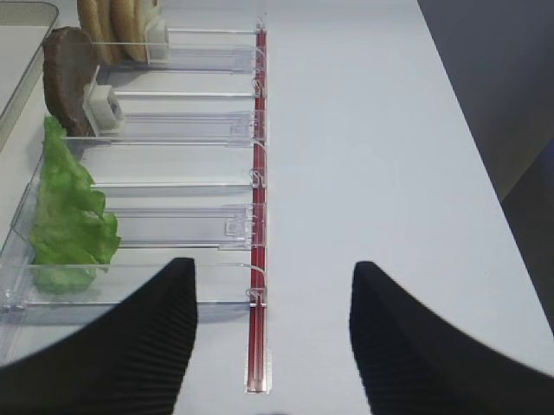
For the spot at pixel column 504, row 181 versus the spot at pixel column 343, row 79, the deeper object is the spot at pixel column 504, row 181.
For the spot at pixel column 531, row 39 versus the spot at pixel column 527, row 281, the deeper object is the spot at pixel column 531, row 39.
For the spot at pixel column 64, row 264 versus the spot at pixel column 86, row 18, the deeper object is the spot at pixel column 86, row 18.
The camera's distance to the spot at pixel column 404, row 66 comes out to 18.1 in.
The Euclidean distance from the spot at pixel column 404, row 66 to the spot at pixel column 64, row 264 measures 14.9 in.
